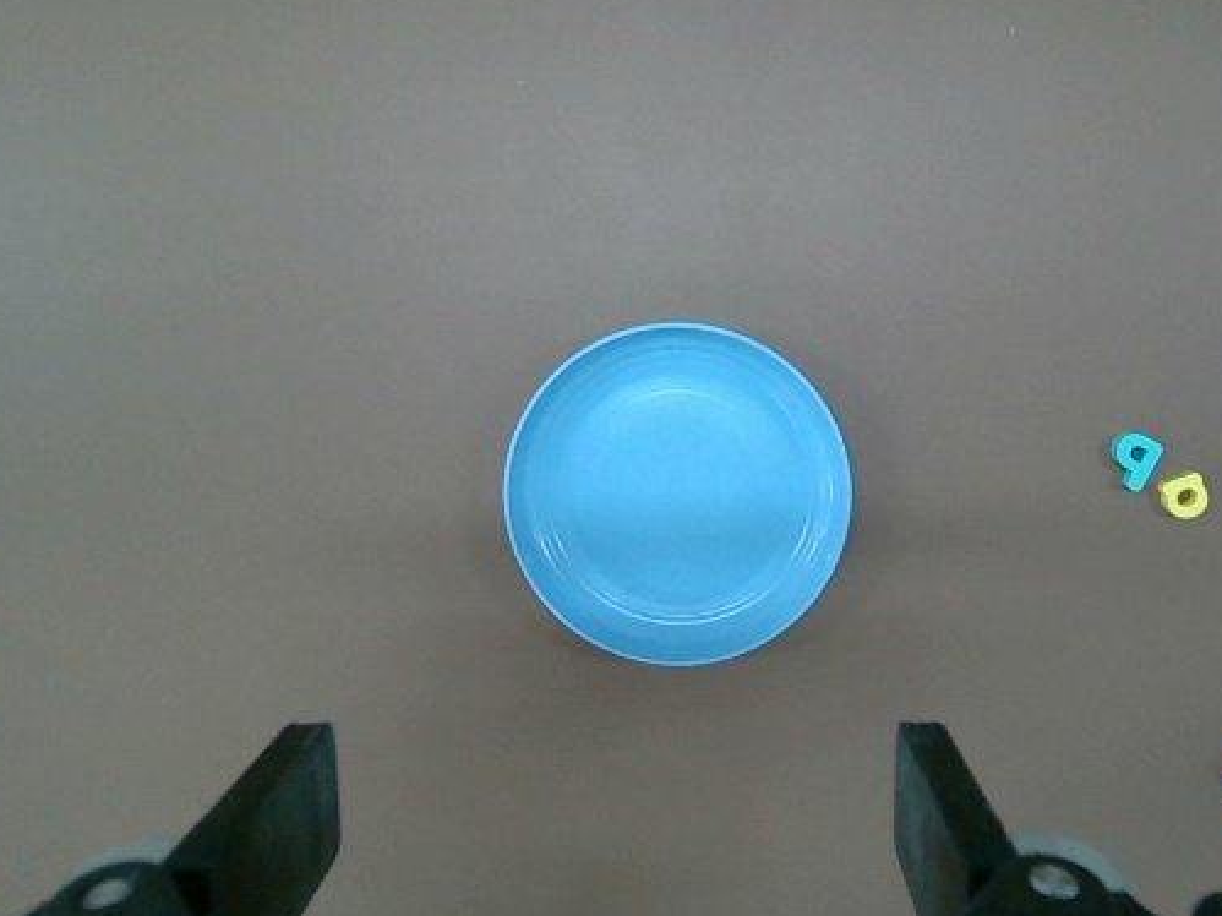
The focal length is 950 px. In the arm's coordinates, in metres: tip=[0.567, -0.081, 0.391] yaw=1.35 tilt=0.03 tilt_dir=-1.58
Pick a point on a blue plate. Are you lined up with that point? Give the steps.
Blue plate: at (679, 471)
Going straight down, the gripper lands at: (681, 428)
Gap right in the image ≈ -0.002 m
Gap up in the image ≈ -0.025 m
Image right, in the arm's axes = (cos(yaw), sin(yaw)) = (cos(1.35), sin(1.35)) = (0.219, 0.976)
Image up, in the arm's axes = (-sin(yaw), cos(yaw)) = (-0.976, 0.219)
Move = gap right · image right + gap up · image up = -0.002 · (0.219, 0.976) + (-0.025) · (-0.976, 0.219) = (0.024, -0.007) m
Goal = tip + move = (0.567, -0.081) + (0.024, -0.007) = (0.591, -0.088) m
Length of the move = √(0.024² + (-0.007)²) = 0.025 m
Lined up (within 0.02 m)? 0.025 ≥ 0.02, so no
